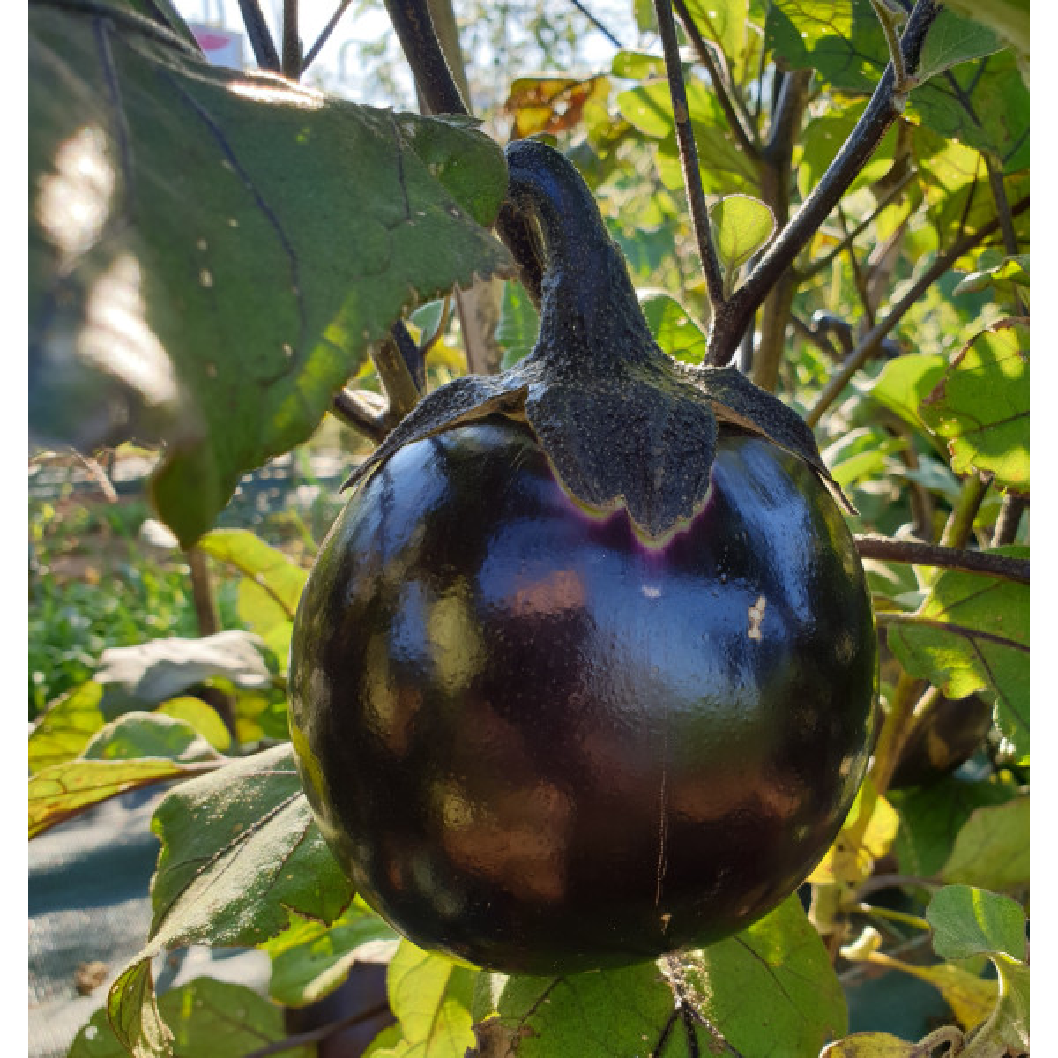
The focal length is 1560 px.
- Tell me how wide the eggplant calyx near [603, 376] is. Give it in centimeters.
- Approximately 8.7 cm.
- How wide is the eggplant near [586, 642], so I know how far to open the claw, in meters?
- Close to 0.118 m.
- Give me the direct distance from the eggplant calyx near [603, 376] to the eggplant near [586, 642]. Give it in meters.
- Around 0.060 m, point to point.
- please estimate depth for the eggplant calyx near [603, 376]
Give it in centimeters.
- Close to 33.3 cm.
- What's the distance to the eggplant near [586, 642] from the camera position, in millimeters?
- 310 mm from the camera.
